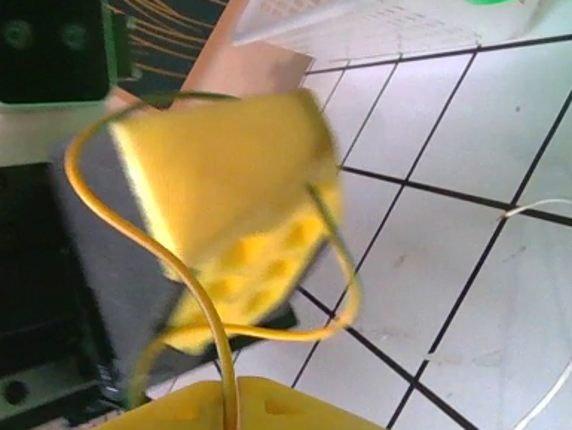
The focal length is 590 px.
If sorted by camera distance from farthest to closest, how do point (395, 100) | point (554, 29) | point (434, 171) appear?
point (395, 100)
point (434, 171)
point (554, 29)

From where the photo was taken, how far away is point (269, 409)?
81mm

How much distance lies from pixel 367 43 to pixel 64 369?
38.2cm

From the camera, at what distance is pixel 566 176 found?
28.9cm

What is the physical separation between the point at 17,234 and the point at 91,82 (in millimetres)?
56

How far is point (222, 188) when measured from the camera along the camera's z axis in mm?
105

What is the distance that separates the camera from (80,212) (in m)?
0.132

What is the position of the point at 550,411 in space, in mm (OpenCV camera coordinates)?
(101, 75, 241)

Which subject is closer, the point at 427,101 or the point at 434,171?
the point at 434,171

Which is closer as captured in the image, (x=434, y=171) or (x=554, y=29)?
(x=554, y=29)

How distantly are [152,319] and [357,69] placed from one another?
47.9cm

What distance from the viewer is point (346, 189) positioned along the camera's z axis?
46.7cm

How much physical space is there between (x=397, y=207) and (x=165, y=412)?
33.0 cm

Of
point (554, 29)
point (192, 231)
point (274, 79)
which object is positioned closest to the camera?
point (192, 231)

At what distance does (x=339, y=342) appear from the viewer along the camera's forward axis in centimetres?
37.9

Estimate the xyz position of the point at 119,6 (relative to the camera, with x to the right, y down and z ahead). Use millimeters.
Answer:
(-198, -249, 675)

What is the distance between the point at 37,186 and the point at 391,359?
23.4cm

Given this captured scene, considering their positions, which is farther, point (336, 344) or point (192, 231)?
point (336, 344)

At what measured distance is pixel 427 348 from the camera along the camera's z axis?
312mm

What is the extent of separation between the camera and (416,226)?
36.8 centimetres

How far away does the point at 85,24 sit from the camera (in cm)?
17.3

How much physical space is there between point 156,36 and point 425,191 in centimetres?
44.9

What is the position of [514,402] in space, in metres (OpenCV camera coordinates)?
(0.093, 0.077, 0.255)
